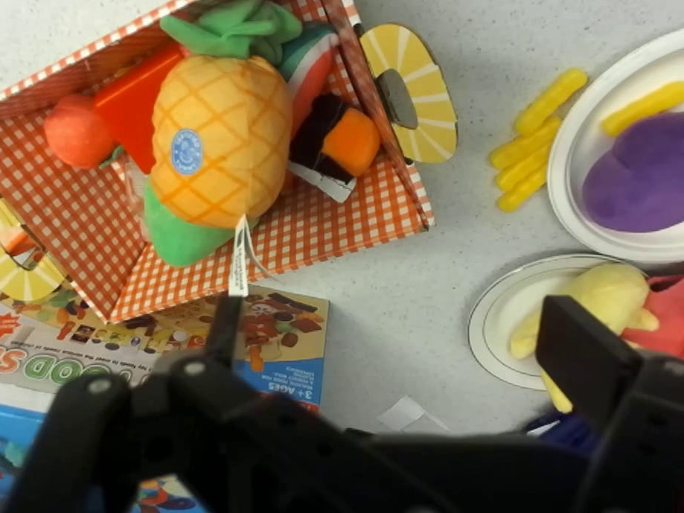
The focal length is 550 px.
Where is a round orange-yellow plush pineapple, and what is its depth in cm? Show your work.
Location: (224, 104)
Endpoints: (216, 227), (225, 58)
Apparent size = sqrt((225 - 216)^2 + (227 - 58)^2) = 169 px
True size: about 9.1 cm
Distance = focal length * true size / apparent size = 550 * 9.1 / 169 = 29.6 cm
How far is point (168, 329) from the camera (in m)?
0.453
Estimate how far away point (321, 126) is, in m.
0.364
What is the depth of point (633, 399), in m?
0.097
